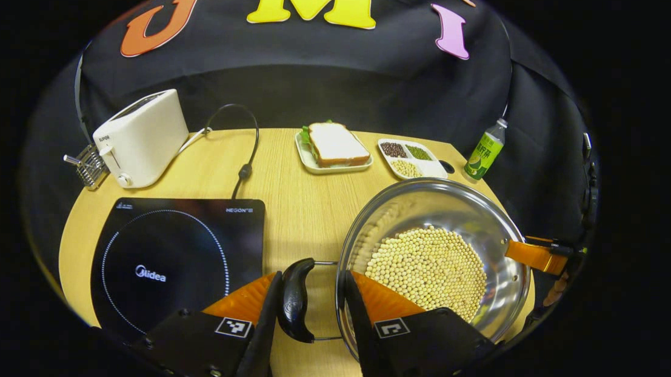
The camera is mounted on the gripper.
Which object has the greater depth, the point at column 245, row 295 or the point at column 270, row 140?

The point at column 270, row 140

Say which is nearer to the lens: the point at column 382, row 243 or the point at column 311, row 219.

The point at column 382, row 243

How far off is the point at column 217, row 136 from whoever took this picture?

Around 41.2 centimeters

Estimate the distance that separates the point at column 270, row 140 and the point at column 283, row 282.

Around 38.2 centimeters

what depth is the point at column 283, row 282 at

Around 12.3 centimeters

What is the depth value of the point at column 320, row 186?

Around 33.5 centimeters

Distance, the point at column 217, row 136 to the point at column 245, row 295?

Around 46.1 centimeters

Can you measure the point at column 382, row 243 to the point at column 311, row 219?

Around 11.1 centimeters

